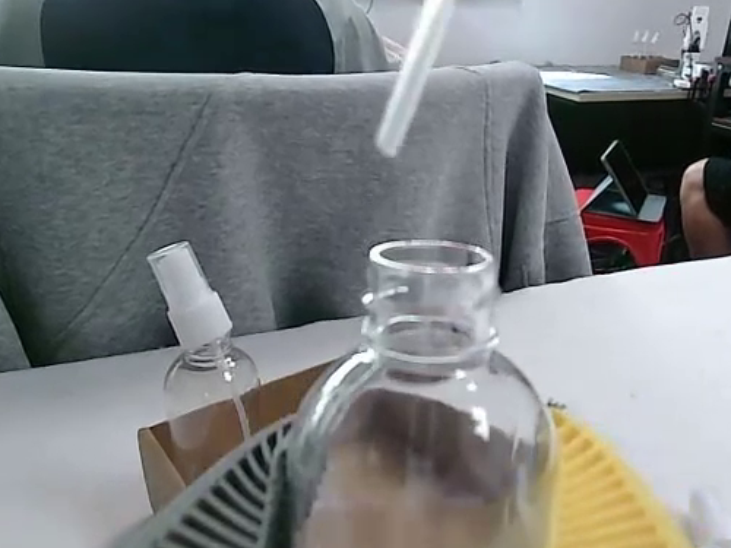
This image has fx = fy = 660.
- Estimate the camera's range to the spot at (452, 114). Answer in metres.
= 0.537
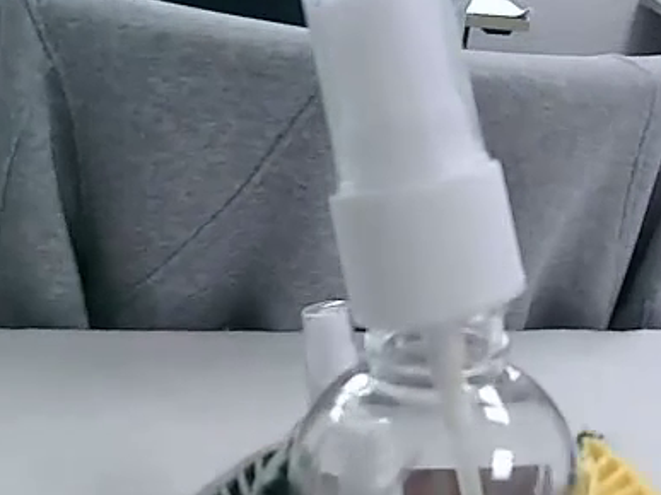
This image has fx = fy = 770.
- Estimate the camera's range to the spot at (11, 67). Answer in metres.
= 0.443
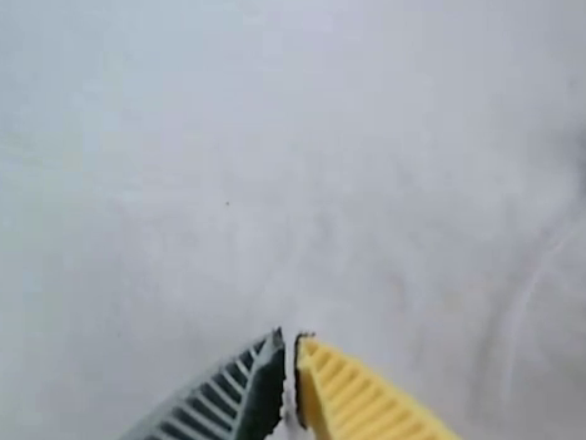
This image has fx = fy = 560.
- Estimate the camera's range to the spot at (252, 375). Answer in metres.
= 0.111
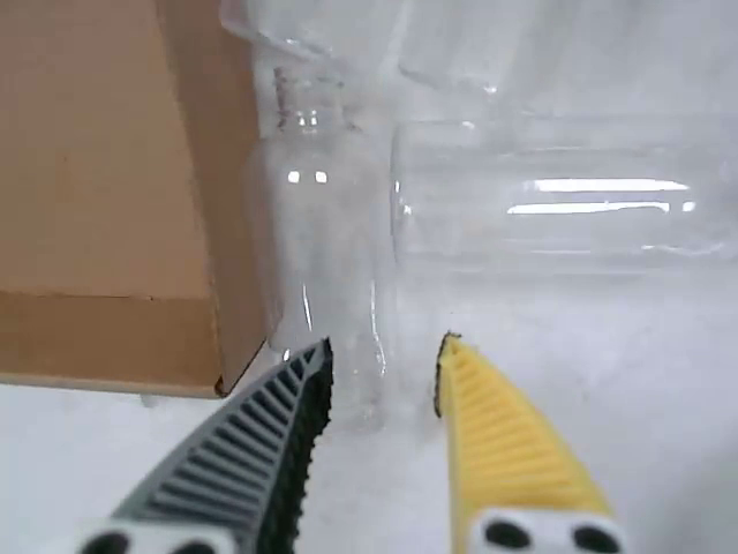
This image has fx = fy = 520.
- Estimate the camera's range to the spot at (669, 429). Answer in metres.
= 0.189
